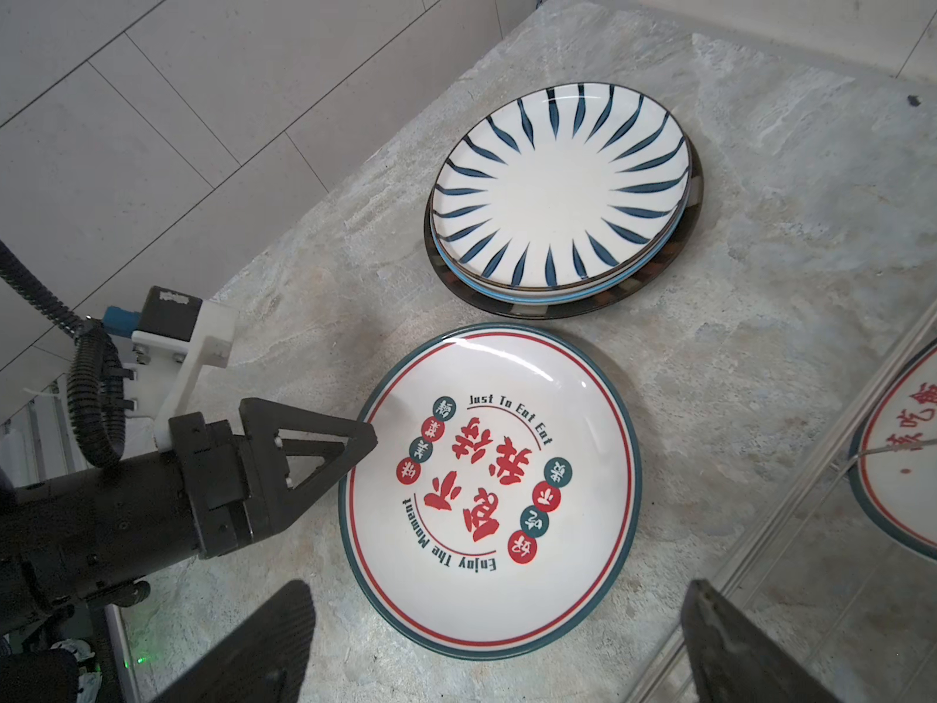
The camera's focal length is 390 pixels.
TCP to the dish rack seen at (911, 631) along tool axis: 5.7 cm
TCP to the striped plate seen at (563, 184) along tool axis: 29.3 cm
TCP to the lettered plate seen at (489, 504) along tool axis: 13.6 cm
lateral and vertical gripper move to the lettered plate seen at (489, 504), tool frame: right 0.5 cm, then down 9.9 cm
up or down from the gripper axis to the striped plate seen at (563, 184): up
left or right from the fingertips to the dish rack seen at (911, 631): right
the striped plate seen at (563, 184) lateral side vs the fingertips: right
